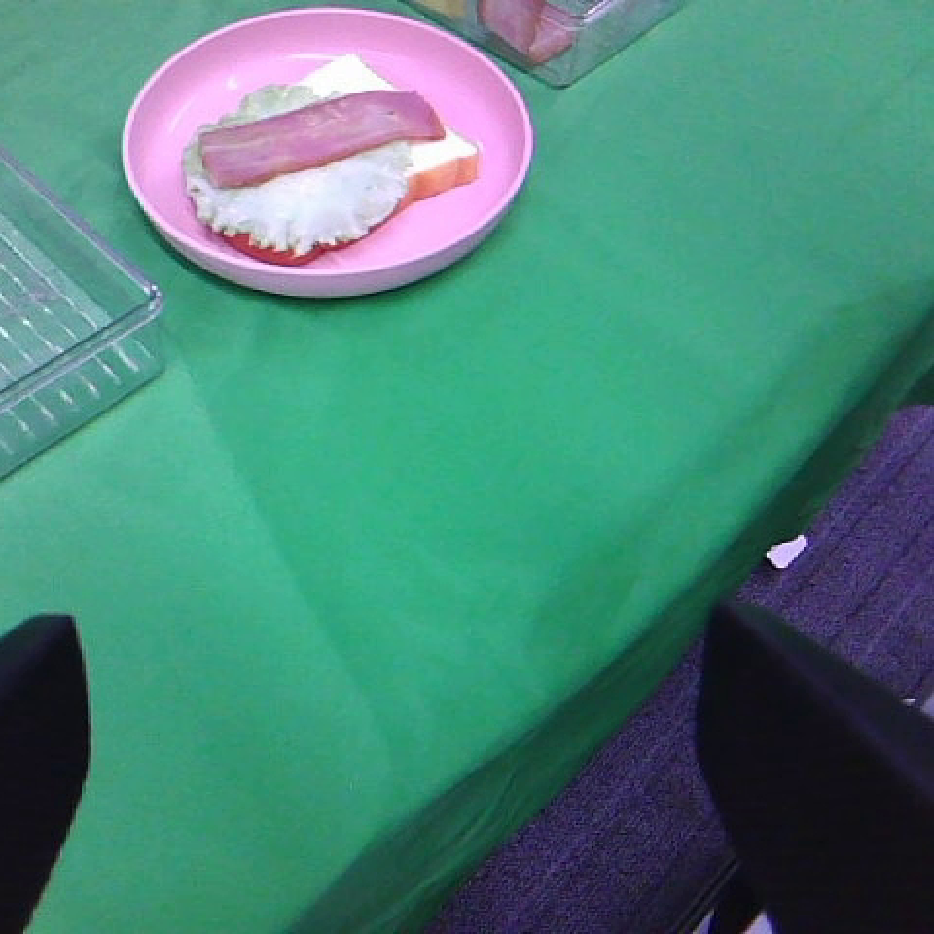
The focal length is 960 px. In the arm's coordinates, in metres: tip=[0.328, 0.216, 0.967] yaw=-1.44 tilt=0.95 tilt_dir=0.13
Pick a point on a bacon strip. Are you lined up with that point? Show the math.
Bacon strip: pixel (318, 135)
Where the gripper would land, going straight down: (369, 918)
Gap right in the image ≈ -0.032 m
Gap up in the image ≈ 0.355 m
Image right, in the arm's axes = (cos(yaw), sin(yaw)) = (cos(-1.44), sin(-1.44)) = (0.130, -0.991)
Image up, in the arm's axes = (-sin(yaw), cos(yaw)) = (0.991, 0.130)
Move = gap right * image right + gap up * image up = -0.032 * (0.130, -0.991) + 0.355 * (0.991, 0.130) = (0.348, 0.078) m
New position = tip + move = (0.328, 0.216) + (0.348, 0.078) = (0.676, 0.294) m
Length of the move = sqrt(0.348^2 + 0.078^2) = 0.357 m
Lined up (within 0.02 m)? 0.357 >= 0.02, so no
